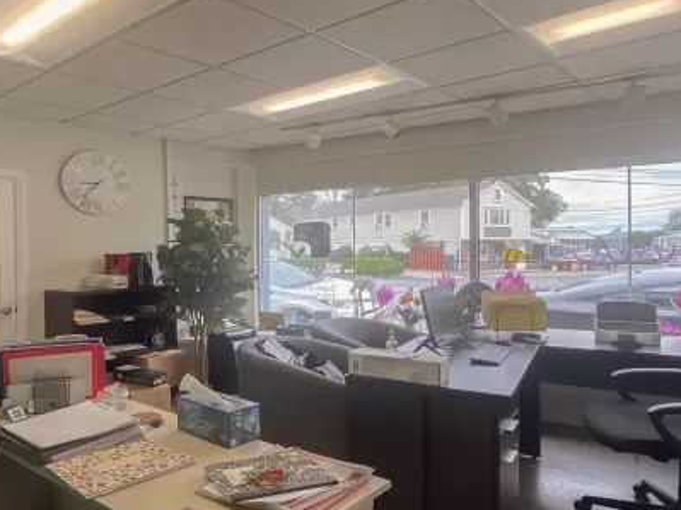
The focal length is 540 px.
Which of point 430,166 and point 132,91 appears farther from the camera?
point 430,166

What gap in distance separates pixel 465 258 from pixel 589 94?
63.6 inches

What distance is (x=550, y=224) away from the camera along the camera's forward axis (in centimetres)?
501

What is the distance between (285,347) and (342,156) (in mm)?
2622

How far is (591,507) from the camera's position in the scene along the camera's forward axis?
314 cm

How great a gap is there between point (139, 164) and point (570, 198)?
3786 millimetres

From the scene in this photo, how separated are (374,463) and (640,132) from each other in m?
3.33

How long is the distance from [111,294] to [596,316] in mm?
3737

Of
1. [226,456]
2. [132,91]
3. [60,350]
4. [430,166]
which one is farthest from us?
[430,166]

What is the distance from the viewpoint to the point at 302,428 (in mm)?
3134

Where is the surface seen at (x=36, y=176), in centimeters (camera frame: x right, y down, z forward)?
(-251, -66, 405)

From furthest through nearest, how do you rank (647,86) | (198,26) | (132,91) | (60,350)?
1. (647,86)
2. (132,91)
3. (198,26)
4. (60,350)

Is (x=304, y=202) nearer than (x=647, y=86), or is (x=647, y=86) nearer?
(x=647, y=86)

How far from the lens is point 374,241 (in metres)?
5.72

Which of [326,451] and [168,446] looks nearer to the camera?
[168,446]

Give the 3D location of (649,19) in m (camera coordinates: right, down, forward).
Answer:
(1.46, -1.15, 3.06)

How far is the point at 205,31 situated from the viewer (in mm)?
2659

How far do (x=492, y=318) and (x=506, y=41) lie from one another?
70.4 inches

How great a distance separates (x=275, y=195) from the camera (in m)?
6.25

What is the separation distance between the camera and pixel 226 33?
270 cm

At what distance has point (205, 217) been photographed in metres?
4.37

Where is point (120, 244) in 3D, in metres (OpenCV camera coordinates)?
(-2.07, -0.10, 4.72)

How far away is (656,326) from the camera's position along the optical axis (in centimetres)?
391
